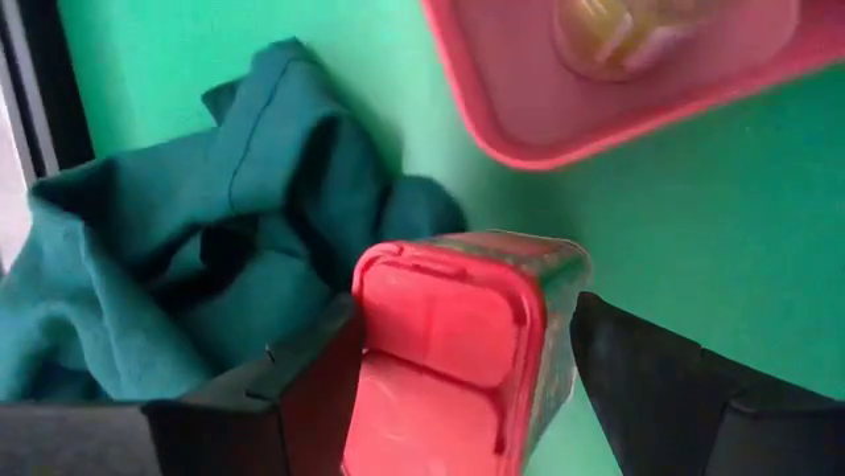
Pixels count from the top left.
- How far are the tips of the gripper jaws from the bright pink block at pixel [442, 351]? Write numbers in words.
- two centimetres
